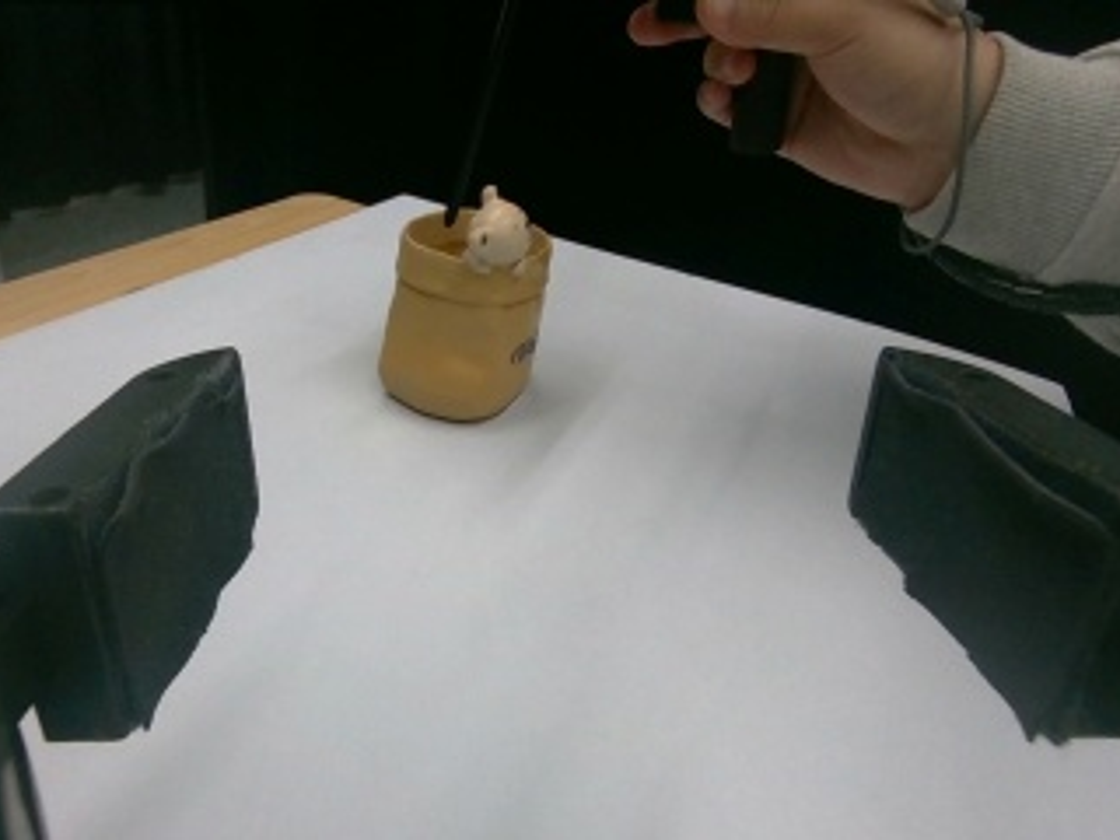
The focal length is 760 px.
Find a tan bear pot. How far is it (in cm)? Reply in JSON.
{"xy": [467, 313], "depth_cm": 33.6}
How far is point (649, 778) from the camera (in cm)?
21.8
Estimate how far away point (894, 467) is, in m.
0.092
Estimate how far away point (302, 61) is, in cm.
127.3
